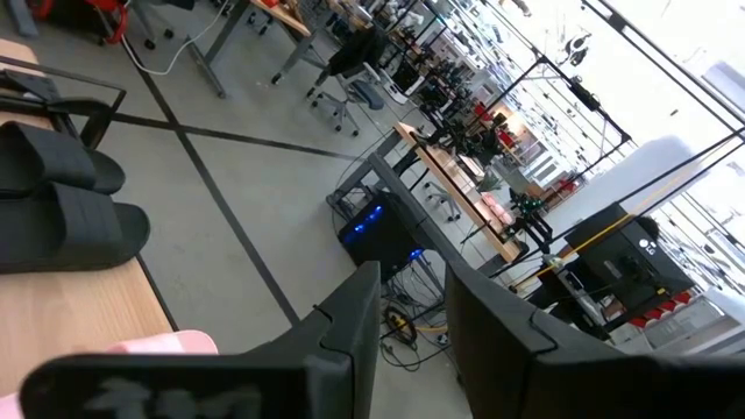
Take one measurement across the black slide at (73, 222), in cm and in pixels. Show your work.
Real span ≈ 9.7 cm
Opposite edges: (73, 188), (75, 270)
Span in pixels = √((75 − 73)² + (270 − 188)²) = 82 px
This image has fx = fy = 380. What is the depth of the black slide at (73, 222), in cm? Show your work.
Distance from the camera = focal length × real span ÷ span in pixels = 380 × 9.7 ÷ 82 = 45.0 cm
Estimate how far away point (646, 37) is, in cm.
269.8
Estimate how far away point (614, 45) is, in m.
2.855
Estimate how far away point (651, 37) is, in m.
2.713
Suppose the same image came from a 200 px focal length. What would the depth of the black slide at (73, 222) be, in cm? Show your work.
Distance from the camera = focal length × real span ÷ span in pixels = 200 × 9.7 ÷ 82 = 23.7 cm
